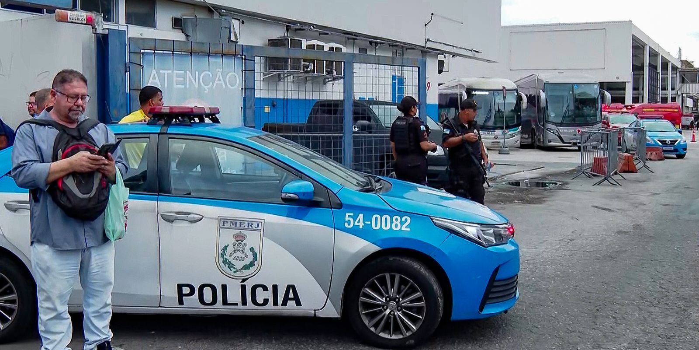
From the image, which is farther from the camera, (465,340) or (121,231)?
(465,340)

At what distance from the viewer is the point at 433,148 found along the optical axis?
8.25 metres

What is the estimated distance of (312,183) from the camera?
505 cm

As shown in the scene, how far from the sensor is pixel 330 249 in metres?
4.96

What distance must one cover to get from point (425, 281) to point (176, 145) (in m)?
2.07

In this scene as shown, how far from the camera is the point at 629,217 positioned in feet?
37.1

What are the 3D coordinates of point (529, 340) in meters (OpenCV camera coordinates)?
(1.35, 1.24, 5.29)

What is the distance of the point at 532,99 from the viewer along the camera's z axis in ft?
102

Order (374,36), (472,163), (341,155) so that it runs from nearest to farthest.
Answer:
(472,163)
(341,155)
(374,36)

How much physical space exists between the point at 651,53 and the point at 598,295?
75040 millimetres

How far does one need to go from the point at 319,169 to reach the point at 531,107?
27.8m

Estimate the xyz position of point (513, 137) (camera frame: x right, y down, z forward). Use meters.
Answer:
(6.73, -1.54, 28.95)

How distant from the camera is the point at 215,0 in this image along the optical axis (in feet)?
48.9

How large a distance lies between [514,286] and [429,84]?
19.6m

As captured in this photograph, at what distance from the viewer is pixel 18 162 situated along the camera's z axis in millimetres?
4035

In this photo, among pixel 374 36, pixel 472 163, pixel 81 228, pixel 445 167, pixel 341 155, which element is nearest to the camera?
pixel 81 228

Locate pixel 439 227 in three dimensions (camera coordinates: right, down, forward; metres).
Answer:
(0.64, 0.37, 5.00)

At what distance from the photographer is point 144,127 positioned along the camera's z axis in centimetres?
530

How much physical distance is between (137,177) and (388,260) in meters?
1.92

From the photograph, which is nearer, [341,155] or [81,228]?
[81,228]

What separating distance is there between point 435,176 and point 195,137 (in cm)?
764

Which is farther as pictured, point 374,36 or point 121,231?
point 374,36

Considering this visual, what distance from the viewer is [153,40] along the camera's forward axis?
28.7 feet
